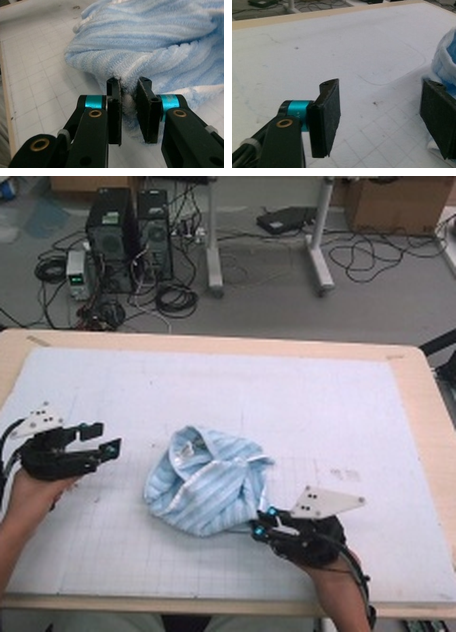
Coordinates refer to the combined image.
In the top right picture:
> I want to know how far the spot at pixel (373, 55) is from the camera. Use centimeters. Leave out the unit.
28.3
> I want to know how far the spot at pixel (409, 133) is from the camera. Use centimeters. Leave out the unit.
17.5
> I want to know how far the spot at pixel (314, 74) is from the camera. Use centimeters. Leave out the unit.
23.3
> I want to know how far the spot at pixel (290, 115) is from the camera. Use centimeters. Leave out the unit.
7.5
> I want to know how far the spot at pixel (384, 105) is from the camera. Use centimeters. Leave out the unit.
20.3
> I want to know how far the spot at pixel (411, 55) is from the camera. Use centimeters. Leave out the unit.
29.6
